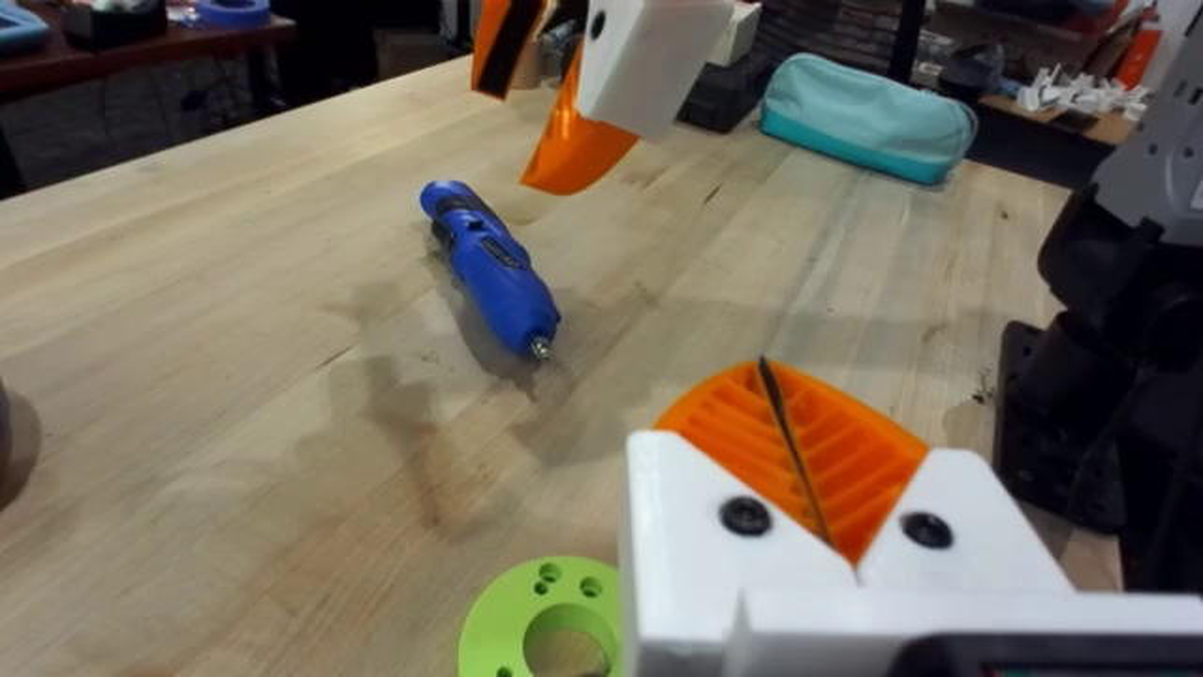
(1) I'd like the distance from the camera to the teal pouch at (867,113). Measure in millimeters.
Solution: Approximately 779 mm.
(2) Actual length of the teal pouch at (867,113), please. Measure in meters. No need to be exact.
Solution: Approximately 0.24 m.
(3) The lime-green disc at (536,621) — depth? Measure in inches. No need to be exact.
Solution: Approximately 12 in.
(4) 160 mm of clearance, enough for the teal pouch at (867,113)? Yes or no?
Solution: Yes.
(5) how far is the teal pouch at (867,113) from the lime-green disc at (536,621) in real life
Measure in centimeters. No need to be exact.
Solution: Approximately 70 cm.
